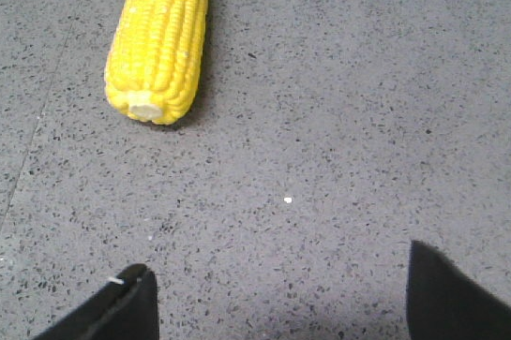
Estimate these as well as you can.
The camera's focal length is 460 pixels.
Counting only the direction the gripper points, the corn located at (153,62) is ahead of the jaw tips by 152 mm.
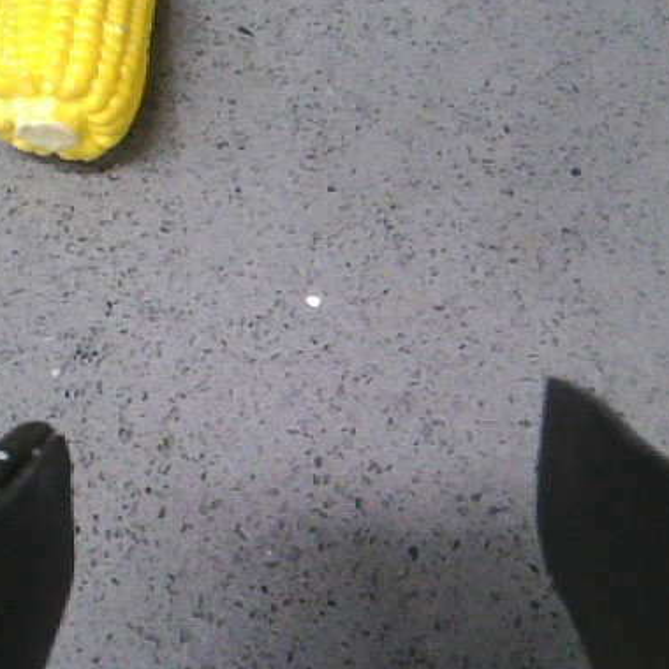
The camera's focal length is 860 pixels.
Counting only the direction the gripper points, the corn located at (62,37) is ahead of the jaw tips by 156 mm.
